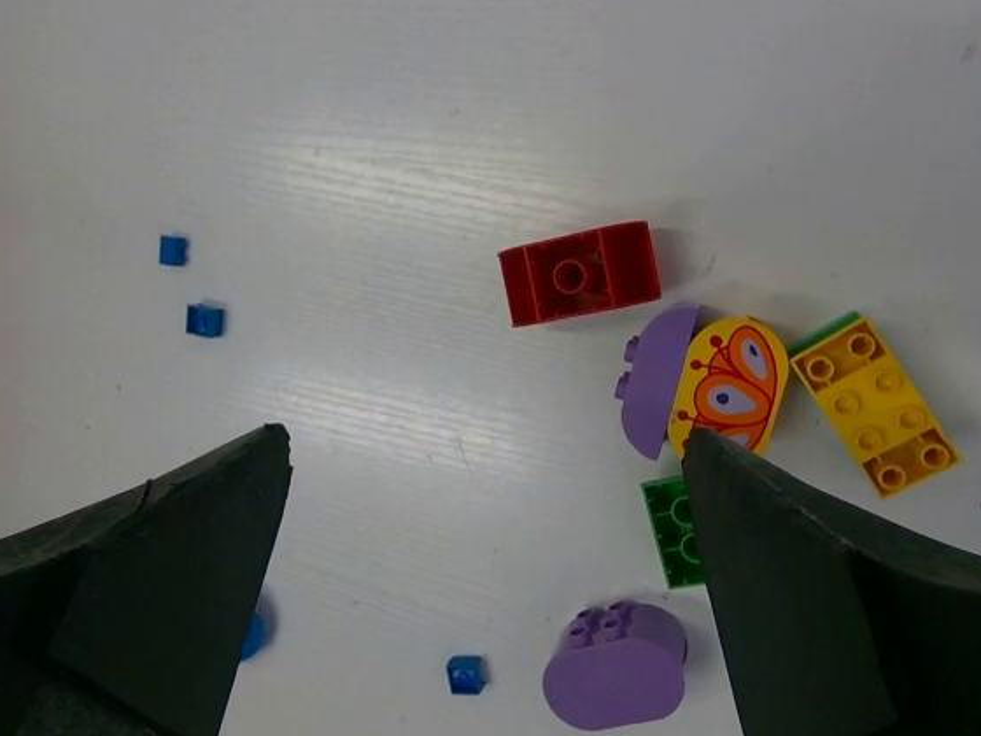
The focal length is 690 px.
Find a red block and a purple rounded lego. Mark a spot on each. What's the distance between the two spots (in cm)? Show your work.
Red block: pixel (601, 270), depth ≈ 27.3 cm
Purple rounded lego: pixel (617, 666), depth ≈ 29.4 cm
Gap in the image plane ≈ 16.7 cm
Depth gap = 29.4 - 27.3 = 2.1 cm
Total distance = sqrt(gap in the image plane^2 + depth gap^2) = sqrt(16.7^2 + 2.1^2) = 16.8 cm
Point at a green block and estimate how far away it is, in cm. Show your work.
Location: (666, 495)
Edge pixels: (662, 479), (685, 585)
Size in the image = sqrt((685 - 662)^2 + (585 - 479)^2) = 108 px
Physical size ≈ 4.7 cm
Distance = focal length * physical size / size in the image = 690 * 4.7 / 108 = 30.0 cm
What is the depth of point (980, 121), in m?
0.256
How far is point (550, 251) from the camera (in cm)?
27.2
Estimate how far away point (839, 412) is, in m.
0.257
